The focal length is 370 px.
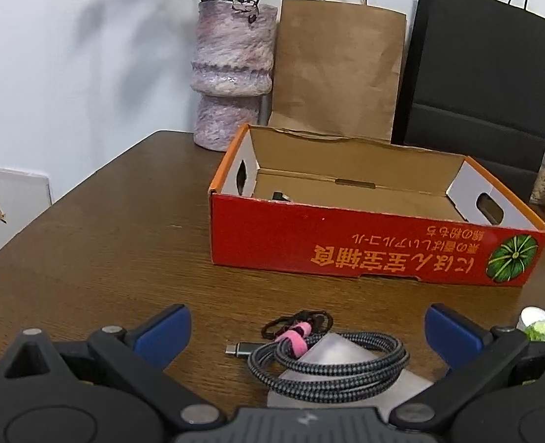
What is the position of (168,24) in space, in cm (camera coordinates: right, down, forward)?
(-20.6, -37.2, 61.2)

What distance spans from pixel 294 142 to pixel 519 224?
31.0 centimetres

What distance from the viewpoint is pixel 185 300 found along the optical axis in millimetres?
284

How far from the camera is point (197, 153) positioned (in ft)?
1.894

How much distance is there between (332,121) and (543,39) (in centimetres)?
39.0

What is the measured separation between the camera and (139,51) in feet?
2.111

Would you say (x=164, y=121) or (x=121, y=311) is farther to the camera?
(x=164, y=121)

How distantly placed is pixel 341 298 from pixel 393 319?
48mm

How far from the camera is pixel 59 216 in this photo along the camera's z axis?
373 millimetres

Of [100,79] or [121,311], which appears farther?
[100,79]

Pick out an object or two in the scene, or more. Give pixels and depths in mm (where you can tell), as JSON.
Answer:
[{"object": "black paper bag", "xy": [483, 80], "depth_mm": 467}, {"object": "coiled braided cable", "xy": [336, 363]}, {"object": "pink strap", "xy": [293, 338], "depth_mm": 230}, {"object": "brown paper bag", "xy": [341, 70], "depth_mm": 546}, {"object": "clear plastic bag", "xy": [403, 390]}, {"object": "brown wooden table", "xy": [104, 233], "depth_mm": 355}]

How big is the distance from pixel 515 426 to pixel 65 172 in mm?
952

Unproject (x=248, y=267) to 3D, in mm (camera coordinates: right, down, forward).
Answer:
(-21, 40, 324)

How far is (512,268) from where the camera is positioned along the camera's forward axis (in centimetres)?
31.3

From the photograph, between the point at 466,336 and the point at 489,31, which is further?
the point at 489,31

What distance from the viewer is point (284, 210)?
0.291 m

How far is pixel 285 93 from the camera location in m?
0.590

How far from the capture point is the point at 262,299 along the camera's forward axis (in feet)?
0.966
